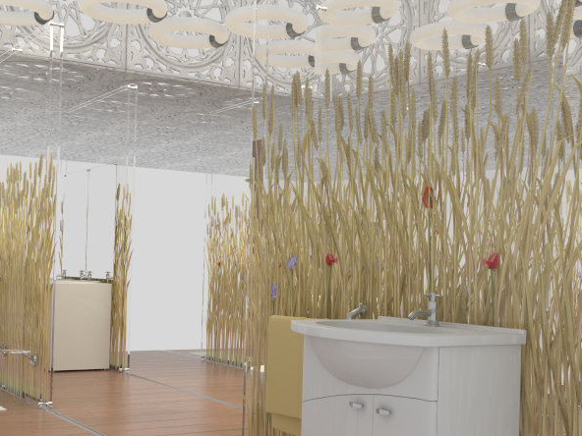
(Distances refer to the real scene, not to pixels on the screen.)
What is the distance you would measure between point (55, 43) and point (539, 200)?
14.5ft

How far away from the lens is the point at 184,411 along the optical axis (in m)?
5.77

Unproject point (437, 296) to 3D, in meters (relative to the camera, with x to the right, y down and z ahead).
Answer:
(0.42, 0.23, 2.54)

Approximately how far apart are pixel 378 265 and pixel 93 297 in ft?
17.8

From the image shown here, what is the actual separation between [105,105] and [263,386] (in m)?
5.48

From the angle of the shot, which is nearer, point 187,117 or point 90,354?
point 90,354

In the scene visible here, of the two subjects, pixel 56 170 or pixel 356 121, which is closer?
pixel 356 121

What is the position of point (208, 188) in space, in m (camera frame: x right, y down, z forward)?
(-0.86, -0.31, 9.13)

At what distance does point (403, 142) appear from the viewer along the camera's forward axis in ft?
9.15

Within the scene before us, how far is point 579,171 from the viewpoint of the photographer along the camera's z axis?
7.31 ft

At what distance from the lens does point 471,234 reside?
2520 mm

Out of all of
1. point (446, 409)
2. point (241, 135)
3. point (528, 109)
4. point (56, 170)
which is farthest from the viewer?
point (241, 135)

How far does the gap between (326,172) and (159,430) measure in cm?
258

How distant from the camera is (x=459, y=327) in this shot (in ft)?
8.23

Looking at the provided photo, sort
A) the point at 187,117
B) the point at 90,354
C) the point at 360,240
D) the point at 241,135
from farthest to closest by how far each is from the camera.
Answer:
the point at 187,117 → the point at 241,135 → the point at 90,354 → the point at 360,240

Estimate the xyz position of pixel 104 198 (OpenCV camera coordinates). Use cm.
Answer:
(-176, -18, 817)

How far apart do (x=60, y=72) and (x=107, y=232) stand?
8.15ft

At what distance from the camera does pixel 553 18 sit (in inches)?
91.6

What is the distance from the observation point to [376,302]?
9.36 ft

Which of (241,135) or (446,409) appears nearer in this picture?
(446,409)

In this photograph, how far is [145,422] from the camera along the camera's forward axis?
17.4 feet

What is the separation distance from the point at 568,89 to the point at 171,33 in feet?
20.3

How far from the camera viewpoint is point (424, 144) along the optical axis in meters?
2.71
